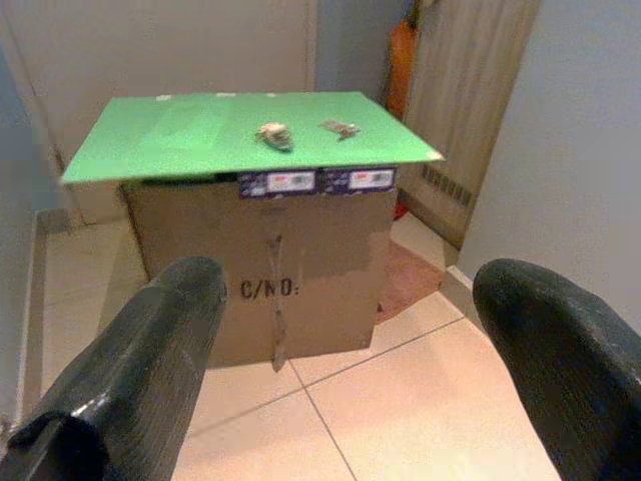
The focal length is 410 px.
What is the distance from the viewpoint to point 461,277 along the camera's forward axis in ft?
3.806

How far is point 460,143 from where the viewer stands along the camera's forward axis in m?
1.260

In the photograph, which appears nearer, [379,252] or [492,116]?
[379,252]

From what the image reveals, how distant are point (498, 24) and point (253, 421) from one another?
114.3 centimetres

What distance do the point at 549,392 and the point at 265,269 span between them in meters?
0.768

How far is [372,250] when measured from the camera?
85.3cm

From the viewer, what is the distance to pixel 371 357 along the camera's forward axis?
1.016 metres

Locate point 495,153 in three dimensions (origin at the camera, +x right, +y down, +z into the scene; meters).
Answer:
(0.410, -0.214, 0.974)

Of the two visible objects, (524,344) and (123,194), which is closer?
(524,344)

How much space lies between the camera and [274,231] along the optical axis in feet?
2.546

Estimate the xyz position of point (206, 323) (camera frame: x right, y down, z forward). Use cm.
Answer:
(-2.5, 1.7, 8.6)

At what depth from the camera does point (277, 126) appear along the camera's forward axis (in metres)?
0.723

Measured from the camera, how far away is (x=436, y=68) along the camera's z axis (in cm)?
127.1

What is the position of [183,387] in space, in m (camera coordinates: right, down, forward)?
(-0.025, 0.026, 0.074)

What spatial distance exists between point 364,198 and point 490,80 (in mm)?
633

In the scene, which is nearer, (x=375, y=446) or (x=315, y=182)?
(x=315, y=182)

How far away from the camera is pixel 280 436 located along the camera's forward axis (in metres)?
0.853

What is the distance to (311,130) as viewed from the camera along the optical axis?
783mm

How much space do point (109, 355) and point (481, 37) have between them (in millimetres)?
1285

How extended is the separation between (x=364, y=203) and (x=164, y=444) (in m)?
0.729

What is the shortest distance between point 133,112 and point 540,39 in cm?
84.7

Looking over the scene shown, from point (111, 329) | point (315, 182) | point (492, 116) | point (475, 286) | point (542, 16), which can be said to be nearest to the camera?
point (111, 329)

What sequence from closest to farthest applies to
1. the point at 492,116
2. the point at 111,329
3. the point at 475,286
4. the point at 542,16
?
the point at 111,329 < the point at 475,286 < the point at 542,16 < the point at 492,116
